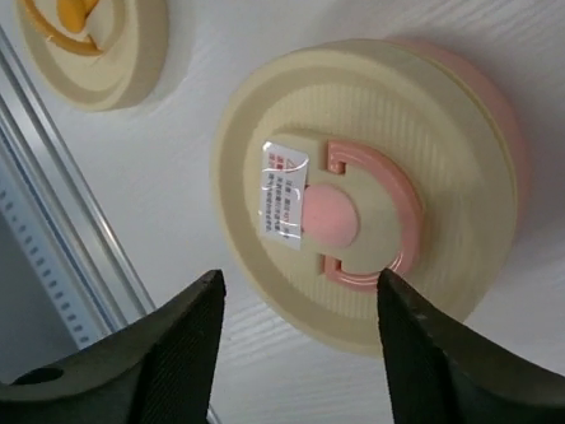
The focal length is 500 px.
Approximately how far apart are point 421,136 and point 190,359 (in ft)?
0.31

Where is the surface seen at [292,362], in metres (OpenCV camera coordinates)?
(0.006, 0.093, 0.310)

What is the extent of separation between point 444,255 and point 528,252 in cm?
6.8

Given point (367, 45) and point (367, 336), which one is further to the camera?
point (367, 336)

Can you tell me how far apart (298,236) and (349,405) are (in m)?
0.15

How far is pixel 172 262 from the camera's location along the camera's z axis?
344 millimetres

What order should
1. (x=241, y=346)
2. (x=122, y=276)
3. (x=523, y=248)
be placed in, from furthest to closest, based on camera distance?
(x=122, y=276)
(x=241, y=346)
(x=523, y=248)

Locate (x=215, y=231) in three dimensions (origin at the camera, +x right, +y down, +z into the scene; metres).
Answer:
(-0.041, 0.012, 0.310)

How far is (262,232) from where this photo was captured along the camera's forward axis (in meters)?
0.20

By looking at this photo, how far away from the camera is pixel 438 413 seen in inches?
3.00

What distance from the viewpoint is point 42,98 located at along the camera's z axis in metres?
0.37

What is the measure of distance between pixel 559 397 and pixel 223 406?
338 millimetres

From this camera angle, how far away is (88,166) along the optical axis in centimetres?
36.4

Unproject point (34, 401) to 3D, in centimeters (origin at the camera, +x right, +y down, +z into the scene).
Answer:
(-2.9, 2.2, 5.9)

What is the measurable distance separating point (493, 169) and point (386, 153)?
3.4 cm

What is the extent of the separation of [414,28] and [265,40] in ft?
0.25

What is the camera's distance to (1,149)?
0.42 metres

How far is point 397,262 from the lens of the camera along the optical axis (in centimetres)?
16.7

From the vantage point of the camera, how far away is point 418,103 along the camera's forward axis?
0.14 metres

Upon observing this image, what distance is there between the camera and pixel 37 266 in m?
0.45

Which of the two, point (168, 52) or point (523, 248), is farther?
point (168, 52)

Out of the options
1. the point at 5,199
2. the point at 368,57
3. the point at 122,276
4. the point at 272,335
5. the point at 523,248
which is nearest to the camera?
the point at 368,57
